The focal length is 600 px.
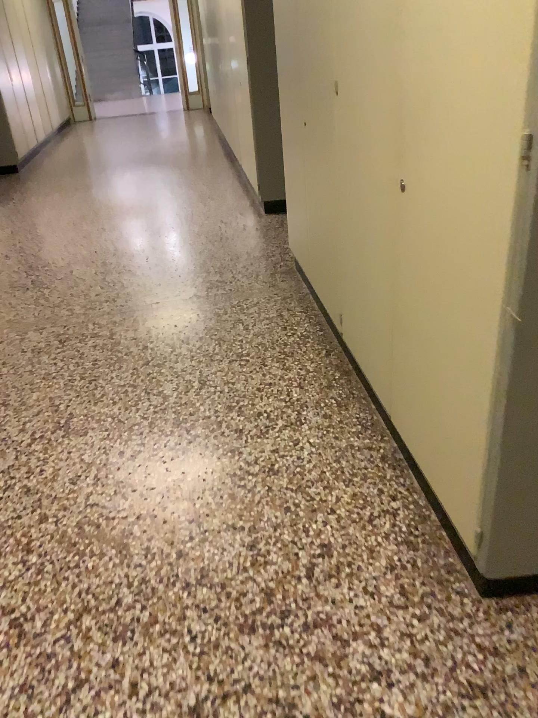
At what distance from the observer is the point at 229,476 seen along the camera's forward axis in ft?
6.90

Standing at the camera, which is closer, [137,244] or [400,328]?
[400,328]

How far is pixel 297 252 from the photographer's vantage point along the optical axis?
3.15m

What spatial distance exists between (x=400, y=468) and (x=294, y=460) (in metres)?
0.37

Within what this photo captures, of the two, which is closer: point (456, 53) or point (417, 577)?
point (456, 53)

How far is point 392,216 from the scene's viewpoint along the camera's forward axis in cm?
175

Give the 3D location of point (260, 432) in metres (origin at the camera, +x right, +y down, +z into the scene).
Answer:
(-0.03, 0.31, 2.31)

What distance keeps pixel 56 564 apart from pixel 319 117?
1.89 metres

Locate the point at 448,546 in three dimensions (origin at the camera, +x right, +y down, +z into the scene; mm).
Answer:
(522, 565, 1724)

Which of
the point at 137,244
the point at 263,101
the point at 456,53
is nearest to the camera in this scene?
the point at 456,53

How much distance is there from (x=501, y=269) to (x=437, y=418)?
57cm

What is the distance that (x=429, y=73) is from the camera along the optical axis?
1.35 m

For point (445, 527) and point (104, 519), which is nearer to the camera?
point (445, 527)

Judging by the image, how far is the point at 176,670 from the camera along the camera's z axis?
1478 mm

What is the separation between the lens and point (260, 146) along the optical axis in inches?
146

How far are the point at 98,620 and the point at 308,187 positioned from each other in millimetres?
1970

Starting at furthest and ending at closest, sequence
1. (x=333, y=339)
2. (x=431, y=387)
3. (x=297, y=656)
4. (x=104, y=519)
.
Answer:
(x=333, y=339)
(x=104, y=519)
(x=431, y=387)
(x=297, y=656)

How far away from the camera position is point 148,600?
1.67 metres

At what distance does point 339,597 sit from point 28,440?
4.73ft

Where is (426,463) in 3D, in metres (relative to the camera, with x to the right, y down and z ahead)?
(0.46, 0.33, 1.75)

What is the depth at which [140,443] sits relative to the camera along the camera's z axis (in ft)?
7.61

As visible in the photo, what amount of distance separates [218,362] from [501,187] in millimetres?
1891

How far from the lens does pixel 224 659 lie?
1493 millimetres
